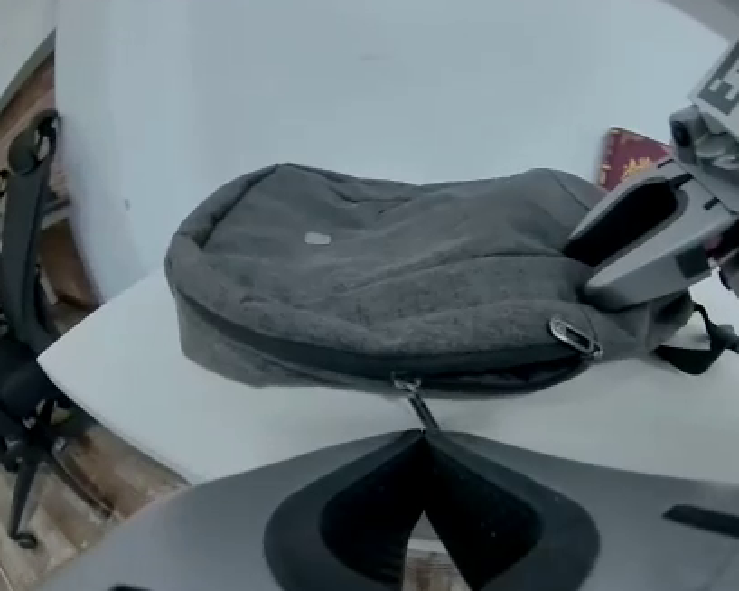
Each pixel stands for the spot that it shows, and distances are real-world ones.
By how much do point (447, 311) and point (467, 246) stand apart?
0.056m

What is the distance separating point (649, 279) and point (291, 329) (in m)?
0.179

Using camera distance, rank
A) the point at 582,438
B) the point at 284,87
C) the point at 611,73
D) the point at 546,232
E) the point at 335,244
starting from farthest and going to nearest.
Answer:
1. the point at 284,87
2. the point at 611,73
3. the point at 335,244
4. the point at 546,232
5. the point at 582,438

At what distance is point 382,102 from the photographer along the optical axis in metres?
0.509

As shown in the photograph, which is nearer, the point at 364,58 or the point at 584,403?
the point at 584,403

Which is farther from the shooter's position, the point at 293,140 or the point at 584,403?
the point at 293,140

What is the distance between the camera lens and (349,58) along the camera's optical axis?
478 millimetres

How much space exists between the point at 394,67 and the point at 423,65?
0.059 meters

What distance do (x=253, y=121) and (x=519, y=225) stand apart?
688 mm

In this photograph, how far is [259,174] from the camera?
26.7 centimetres

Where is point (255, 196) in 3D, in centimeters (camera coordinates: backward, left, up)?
(-24.6, 10.8, 9.2)

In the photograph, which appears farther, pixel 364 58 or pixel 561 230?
pixel 364 58

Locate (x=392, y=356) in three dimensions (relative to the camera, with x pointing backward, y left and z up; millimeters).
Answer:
(-104, -9, -24)

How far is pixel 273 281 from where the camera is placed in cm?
17.3

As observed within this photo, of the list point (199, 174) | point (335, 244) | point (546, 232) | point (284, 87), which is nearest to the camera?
point (546, 232)

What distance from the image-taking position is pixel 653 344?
11.7 cm

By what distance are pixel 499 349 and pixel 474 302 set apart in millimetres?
29

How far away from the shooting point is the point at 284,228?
23.6cm

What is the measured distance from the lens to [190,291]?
0.117 m

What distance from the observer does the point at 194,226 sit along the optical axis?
161mm

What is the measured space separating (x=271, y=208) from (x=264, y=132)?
19.93 inches

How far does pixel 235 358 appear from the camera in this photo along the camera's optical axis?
0.450 feet

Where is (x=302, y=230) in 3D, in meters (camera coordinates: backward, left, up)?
(-0.247, 0.061, 0.059)
